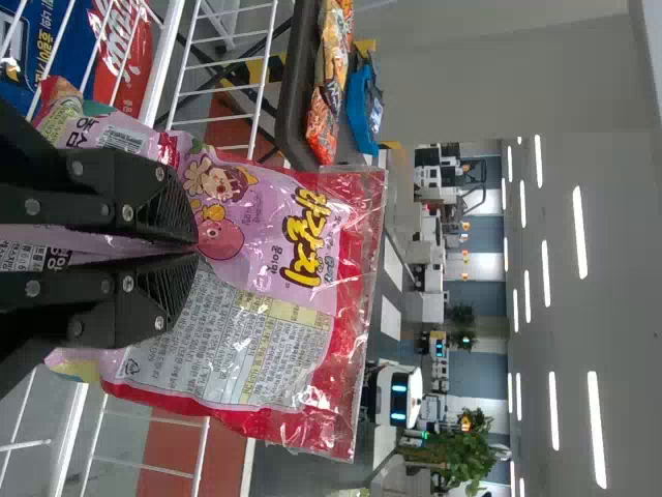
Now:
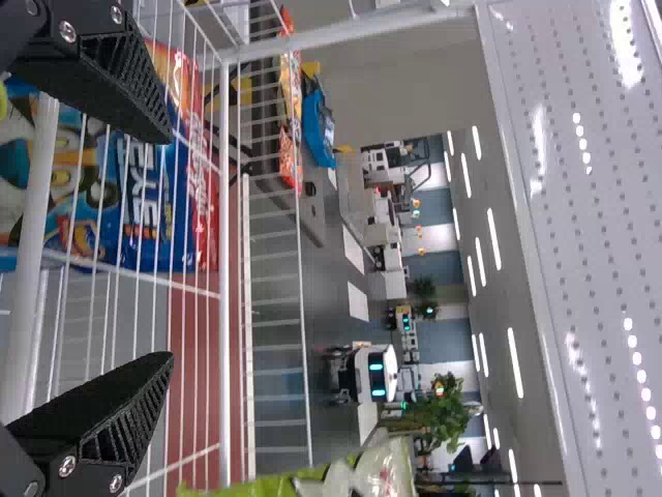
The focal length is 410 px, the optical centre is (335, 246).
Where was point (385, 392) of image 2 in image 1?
[405, 417]
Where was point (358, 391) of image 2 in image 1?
[376, 411]
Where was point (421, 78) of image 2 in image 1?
[487, 68]
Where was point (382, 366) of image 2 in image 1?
[406, 388]
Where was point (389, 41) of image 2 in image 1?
[456, 22]
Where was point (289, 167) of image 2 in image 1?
[318, 132]
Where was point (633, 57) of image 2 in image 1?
out of view
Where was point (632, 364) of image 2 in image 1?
out of view
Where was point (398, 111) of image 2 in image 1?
[457, 106]
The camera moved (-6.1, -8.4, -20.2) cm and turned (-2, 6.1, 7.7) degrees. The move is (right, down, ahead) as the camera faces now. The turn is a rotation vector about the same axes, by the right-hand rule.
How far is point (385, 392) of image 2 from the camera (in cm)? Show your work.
Match in image 1: (405, 417)
Lens distortion: small
Corrected for the turn = (405, 417) rotated by (2, -6.1, -7.7) degrees = (381, 390)
Shift in x = 381 - 385 = -4 px, too small to triangulate
Depth ≈ 413.1 cm
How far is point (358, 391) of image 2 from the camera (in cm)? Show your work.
Match in image 1: (376, 411)
Lens distortion: small
Corrected for the turn = (376, 411) rotated by (2, -6.1, -7.7) degrees = (352, 390)
Shift in x = 352 - 358 = -6 px, too small to triangulate
Depth ≈ 423.4 cm
